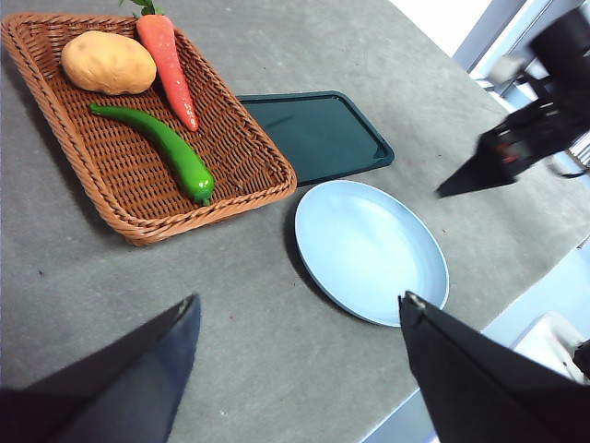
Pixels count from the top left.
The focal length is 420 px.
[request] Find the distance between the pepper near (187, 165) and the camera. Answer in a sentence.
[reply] The depth is 41.1 centimetres.
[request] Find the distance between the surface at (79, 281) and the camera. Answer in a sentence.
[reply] The depth is 34.3 centimetres.
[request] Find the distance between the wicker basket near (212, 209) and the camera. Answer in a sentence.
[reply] The depth is 35.9 centimetres.
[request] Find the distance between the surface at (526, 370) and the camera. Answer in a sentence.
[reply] The depth is 8.4 centimetres.
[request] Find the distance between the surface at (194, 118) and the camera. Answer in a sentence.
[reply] The depth is 48.1 centimetres.
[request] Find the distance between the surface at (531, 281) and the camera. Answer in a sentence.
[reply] The depth is 60.4 centimetres.
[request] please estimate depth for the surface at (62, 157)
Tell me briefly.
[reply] 40.6 centimetres or so.
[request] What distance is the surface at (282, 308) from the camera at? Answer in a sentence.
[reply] I'd estimate 40.6 centimetres.
